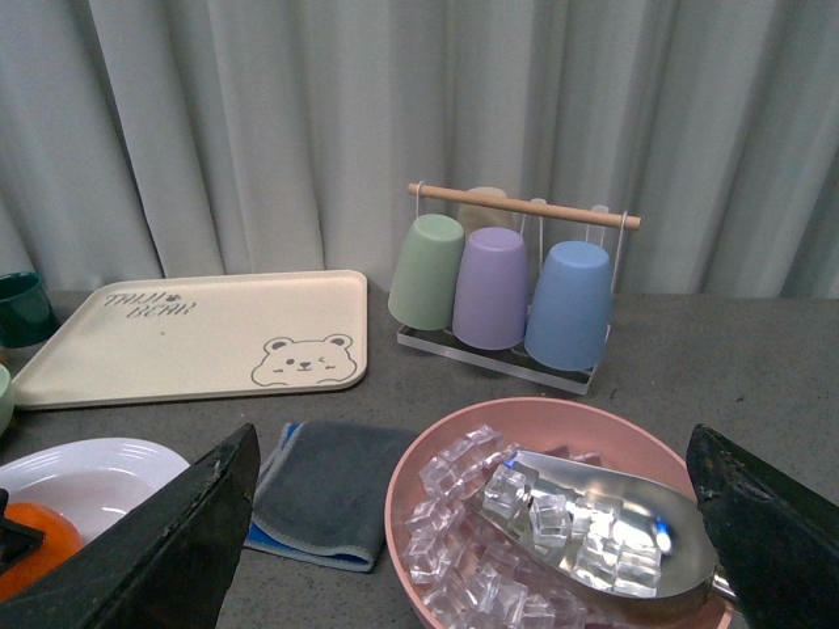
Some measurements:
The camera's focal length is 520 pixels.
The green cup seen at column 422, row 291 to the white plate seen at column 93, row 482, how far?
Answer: 34.2 cm
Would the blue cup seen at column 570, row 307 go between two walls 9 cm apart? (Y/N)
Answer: Y
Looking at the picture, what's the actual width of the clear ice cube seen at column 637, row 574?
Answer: 2.3 cm
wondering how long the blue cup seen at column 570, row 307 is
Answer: 12.6 cm
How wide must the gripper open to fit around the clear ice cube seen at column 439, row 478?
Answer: 2.5 cm
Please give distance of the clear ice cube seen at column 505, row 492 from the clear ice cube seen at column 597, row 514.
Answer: 5.9 cm
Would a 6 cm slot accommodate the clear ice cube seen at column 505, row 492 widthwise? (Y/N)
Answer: Y
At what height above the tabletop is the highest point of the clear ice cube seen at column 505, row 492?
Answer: 8.5 cm
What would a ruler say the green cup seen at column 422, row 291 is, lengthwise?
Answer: 12.4 cm
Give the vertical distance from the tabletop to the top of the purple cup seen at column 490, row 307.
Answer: 16.3 cm
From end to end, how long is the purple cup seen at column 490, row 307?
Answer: 12.1 cm
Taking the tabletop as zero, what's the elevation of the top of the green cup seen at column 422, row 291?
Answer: 16.4 cm
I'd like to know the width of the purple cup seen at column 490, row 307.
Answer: 7.1 cm
